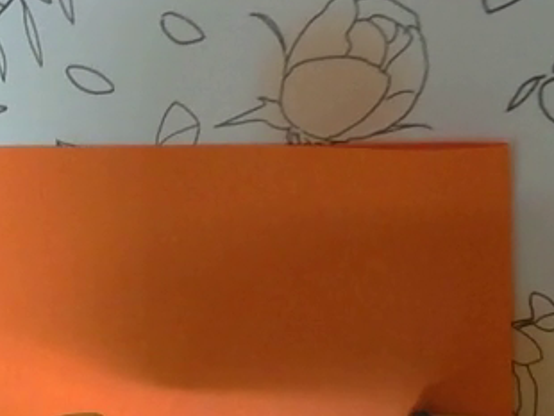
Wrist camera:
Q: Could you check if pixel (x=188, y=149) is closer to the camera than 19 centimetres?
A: yes
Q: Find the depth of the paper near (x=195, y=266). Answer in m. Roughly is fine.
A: Around 0.10 metres.
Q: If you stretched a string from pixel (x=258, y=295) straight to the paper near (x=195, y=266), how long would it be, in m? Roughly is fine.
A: Somewhere around 0.01 metres.
